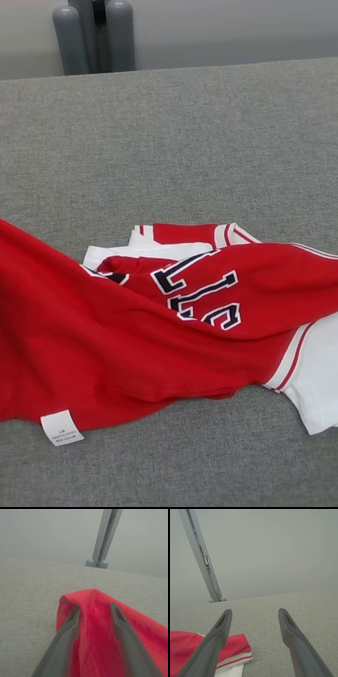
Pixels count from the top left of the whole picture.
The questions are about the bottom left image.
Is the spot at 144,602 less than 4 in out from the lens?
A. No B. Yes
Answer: A
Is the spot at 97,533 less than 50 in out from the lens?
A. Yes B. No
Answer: A
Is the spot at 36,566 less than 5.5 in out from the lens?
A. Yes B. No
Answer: B
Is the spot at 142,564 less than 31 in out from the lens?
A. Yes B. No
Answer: A
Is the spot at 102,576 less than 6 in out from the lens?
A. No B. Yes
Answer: A
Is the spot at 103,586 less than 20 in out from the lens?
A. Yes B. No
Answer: A
